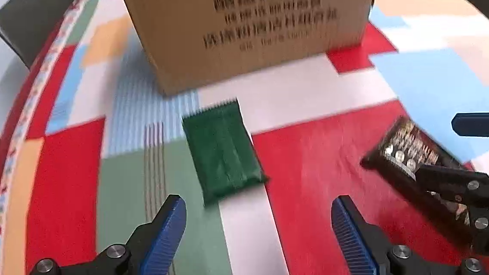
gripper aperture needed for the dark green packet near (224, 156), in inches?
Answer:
Roughly 1.9 in
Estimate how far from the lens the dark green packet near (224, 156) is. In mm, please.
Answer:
Roughly 206 mm
